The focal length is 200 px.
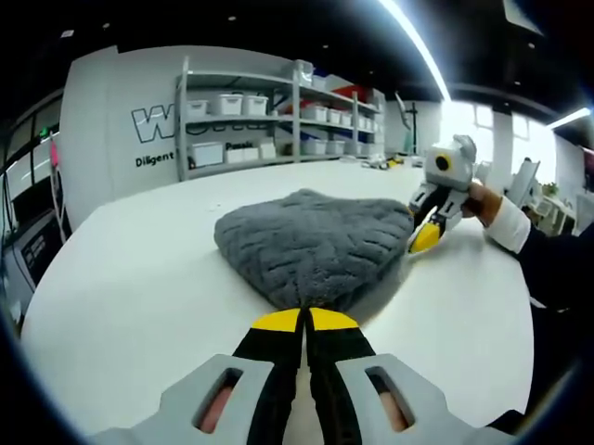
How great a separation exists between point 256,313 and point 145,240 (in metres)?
0.274

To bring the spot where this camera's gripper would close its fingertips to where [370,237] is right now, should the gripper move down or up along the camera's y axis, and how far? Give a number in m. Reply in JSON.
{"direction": "up", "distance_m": 0.036}

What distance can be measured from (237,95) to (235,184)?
1.729 m

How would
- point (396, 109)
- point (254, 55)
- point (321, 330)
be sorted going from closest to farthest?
point (321, 330), point (254, 55), point (396, 109)

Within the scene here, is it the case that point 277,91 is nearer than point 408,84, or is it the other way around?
point 277,91

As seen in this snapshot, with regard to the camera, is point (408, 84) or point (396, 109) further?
point (396, 109)

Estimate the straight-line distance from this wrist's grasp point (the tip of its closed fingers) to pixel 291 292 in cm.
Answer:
1.6

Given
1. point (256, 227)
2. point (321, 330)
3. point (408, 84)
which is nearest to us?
point (321, 330)

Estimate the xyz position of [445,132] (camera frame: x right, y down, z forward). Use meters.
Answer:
(4.129, -2.535, 4.009)

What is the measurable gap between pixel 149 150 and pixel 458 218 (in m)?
2.761

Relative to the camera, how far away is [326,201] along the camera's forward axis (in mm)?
259

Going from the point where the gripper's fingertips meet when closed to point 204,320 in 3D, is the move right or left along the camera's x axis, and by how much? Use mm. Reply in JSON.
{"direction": "left", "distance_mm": 81}

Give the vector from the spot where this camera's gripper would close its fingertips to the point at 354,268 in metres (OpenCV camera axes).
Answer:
(0.044, -0.014, 0.023)

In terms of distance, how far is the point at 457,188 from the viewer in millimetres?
222

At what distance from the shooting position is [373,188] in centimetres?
59.7

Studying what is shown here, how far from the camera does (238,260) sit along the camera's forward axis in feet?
0.615

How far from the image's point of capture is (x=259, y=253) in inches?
6.91

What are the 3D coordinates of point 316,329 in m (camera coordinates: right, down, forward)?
(0.008, 0.053, 0.086)

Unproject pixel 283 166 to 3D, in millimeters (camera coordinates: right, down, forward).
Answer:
(-102, -334, 1160)

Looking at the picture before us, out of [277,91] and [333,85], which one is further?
[333,85]

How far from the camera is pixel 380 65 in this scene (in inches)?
111.06

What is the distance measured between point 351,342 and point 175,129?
2.742 m

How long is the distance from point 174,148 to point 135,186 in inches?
27.80

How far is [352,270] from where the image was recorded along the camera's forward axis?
146 millimetres

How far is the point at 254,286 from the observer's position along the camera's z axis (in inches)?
7.41

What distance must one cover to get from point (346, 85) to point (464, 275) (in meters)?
5.012

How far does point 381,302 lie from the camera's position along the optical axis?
16.1 cm
